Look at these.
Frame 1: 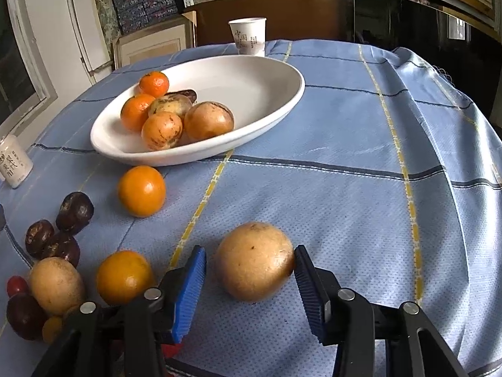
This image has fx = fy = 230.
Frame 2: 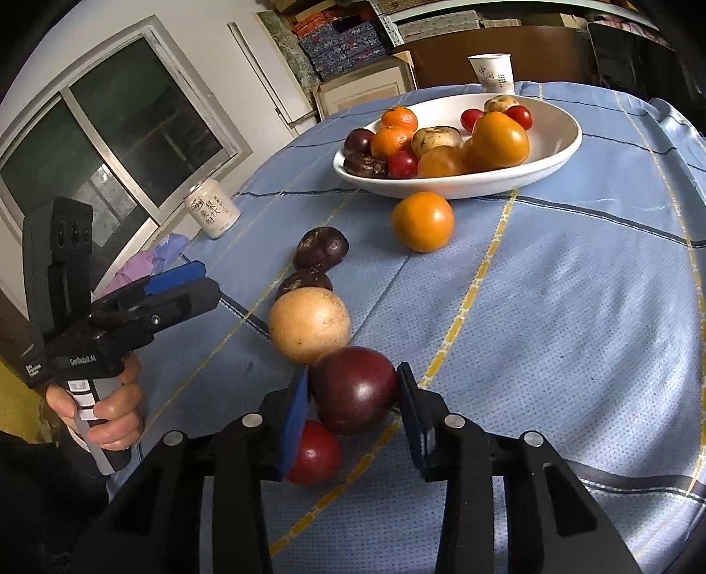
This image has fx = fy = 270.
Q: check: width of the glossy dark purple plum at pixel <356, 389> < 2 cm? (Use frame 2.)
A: No
